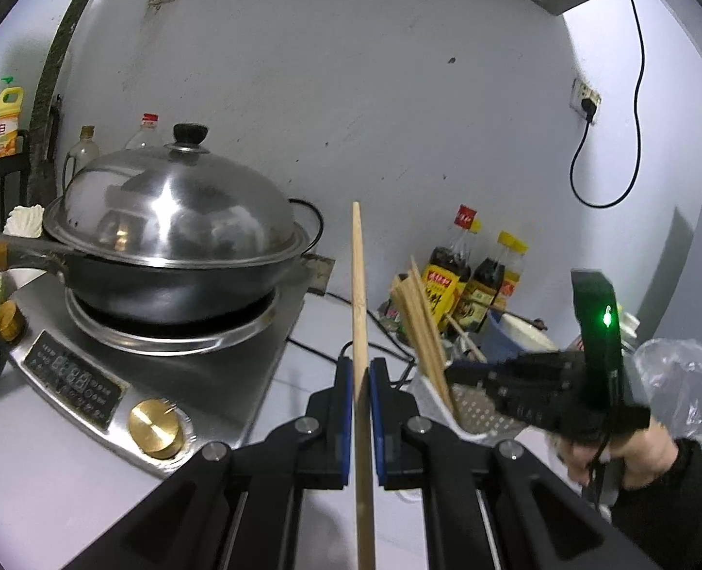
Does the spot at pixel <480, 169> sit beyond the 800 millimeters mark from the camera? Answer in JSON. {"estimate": false}
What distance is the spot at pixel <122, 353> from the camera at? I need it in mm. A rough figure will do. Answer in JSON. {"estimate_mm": 201}
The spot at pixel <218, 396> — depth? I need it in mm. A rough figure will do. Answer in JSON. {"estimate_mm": 209}
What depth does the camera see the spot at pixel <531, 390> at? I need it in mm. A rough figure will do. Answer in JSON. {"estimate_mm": 173}
